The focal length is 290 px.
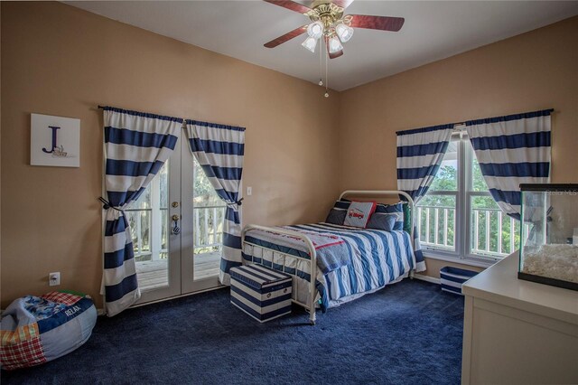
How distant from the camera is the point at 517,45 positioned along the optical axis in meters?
3.07

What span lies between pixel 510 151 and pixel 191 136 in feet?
11.3

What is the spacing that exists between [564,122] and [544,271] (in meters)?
2.56

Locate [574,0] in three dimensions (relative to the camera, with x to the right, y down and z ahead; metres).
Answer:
(2.47, -1.66, 2.54)

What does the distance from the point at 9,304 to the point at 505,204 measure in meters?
4.68

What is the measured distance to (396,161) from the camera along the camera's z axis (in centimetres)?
409

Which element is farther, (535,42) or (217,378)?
(535,42)

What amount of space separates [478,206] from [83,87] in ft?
14.4

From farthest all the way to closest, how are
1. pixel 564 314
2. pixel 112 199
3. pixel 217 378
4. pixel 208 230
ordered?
pixel 208 230
pixel 112 199
pixel 217 378
pixel 564 314

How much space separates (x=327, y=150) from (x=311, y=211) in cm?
103

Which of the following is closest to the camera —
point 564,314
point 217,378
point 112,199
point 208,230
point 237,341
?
point 564,314

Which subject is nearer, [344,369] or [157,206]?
[344,369]

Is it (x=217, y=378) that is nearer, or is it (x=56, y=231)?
(x=217, y=378)

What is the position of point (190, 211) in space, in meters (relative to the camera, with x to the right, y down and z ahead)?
(-1.12, 0.21, 3.33)

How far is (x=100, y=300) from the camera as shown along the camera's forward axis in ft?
9.15

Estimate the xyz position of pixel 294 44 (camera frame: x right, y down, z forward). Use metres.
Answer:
(0.07, -1.66, 3.31)

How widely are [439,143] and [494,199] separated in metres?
0.89

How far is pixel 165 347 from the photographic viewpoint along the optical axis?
2277 mm

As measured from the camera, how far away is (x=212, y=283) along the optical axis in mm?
3533

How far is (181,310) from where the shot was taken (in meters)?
2.95

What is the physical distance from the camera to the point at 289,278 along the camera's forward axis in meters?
2.81

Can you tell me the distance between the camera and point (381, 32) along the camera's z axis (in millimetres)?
3033

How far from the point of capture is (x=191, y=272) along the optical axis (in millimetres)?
3355
